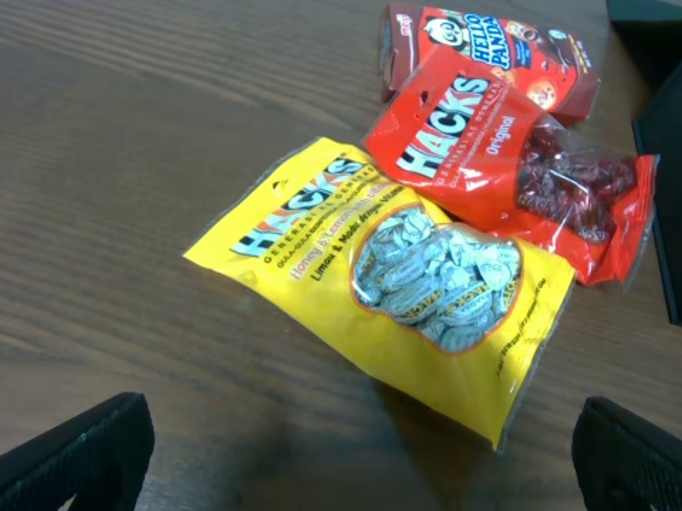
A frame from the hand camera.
Taking the yellow bag at (398,277) as the reference, pixel (246,156) is farther away by 8.1 centimetres.
The camera sees pixel (509,286) at a depth of 19.4 centimetres.
Pixel (112,349) appears at a camera distance of 19.9 centimetres.
